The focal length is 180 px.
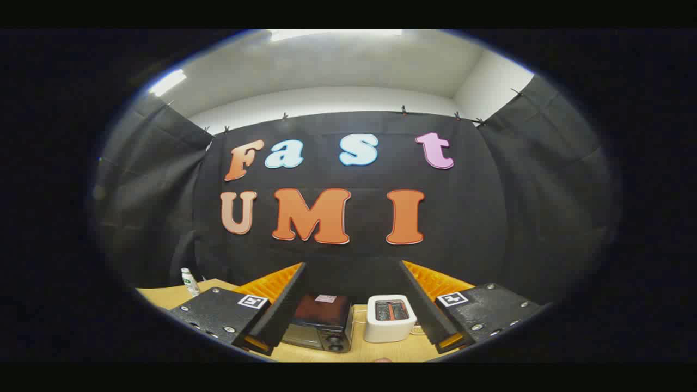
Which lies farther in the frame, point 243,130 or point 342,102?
point 342,102

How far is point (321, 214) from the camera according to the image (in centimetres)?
79.8

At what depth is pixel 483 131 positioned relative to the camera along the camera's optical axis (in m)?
0.81

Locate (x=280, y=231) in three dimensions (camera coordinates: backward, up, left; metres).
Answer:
(-0.803, -0.158, 0.355)

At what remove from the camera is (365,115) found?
2.980 feet

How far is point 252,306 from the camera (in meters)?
0.07

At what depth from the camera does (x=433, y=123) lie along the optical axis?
33.30 inches

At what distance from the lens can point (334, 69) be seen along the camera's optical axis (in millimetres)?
1485

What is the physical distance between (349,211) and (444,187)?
0.46 metres

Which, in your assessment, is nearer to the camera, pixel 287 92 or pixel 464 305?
pixel 464 305

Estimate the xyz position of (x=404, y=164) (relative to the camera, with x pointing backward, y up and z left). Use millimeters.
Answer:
(-808, 210, -245)

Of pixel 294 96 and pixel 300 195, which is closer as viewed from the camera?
pixel 300 195

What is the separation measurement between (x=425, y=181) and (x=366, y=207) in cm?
30.9

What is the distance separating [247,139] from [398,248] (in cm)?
118.3

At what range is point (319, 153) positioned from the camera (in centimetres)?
87.7

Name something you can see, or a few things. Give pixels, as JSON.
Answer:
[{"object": "dark toaster oven", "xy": [321, 322]}, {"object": "wooden table", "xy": [173, 296]}, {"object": "small white bottle", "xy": [189, 281]}, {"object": "white pop-up toaster", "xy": [389, 317]}]

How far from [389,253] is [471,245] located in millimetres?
404

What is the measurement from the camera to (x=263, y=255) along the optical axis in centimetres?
79.7
